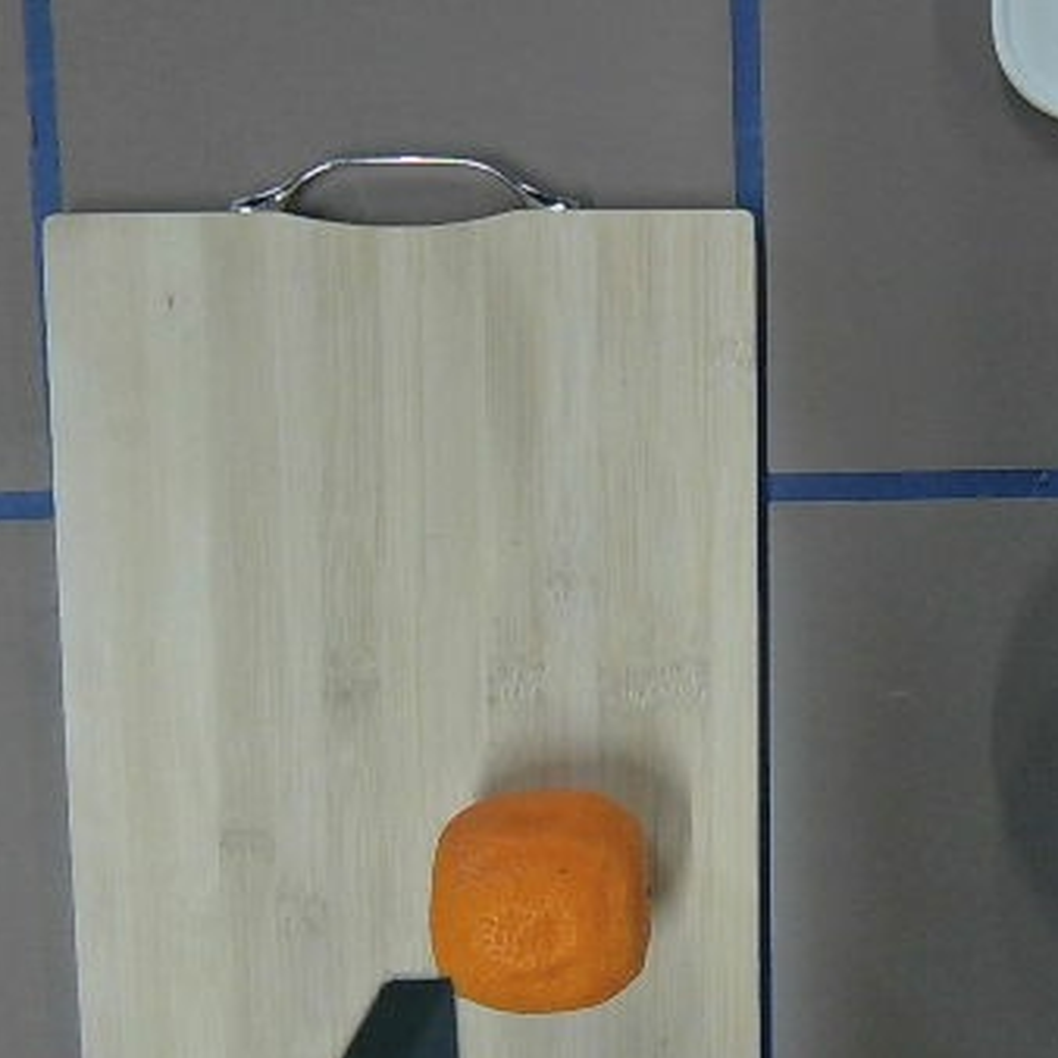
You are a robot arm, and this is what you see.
Does the width of the orange exceed 1 in?
A. Yes
B. No
A
